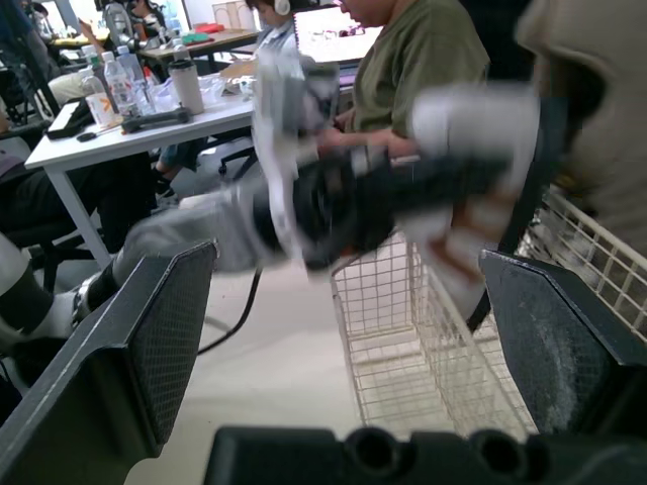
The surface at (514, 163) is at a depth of 0.201 m.
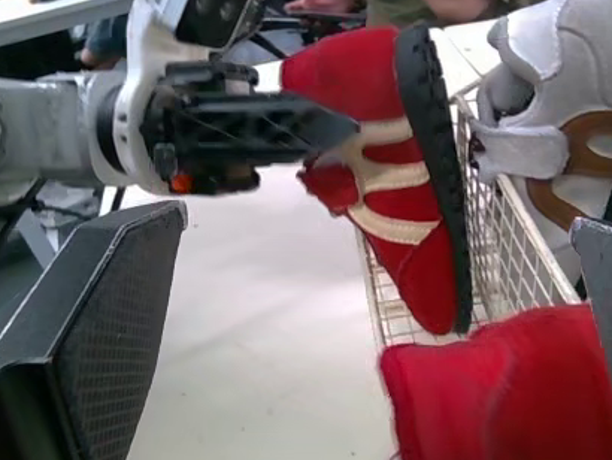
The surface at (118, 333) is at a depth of 0.074 m.
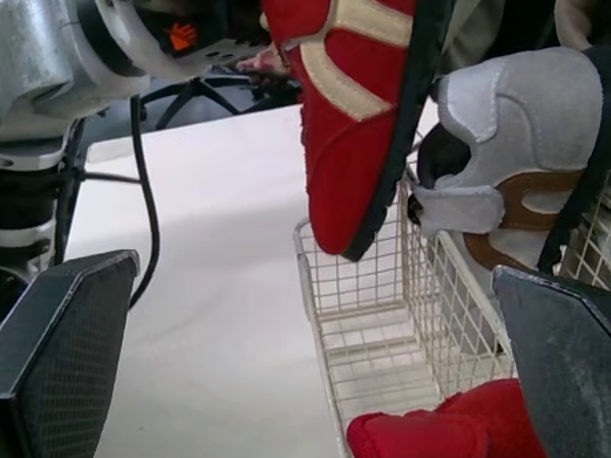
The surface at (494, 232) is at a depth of 0.233 m.
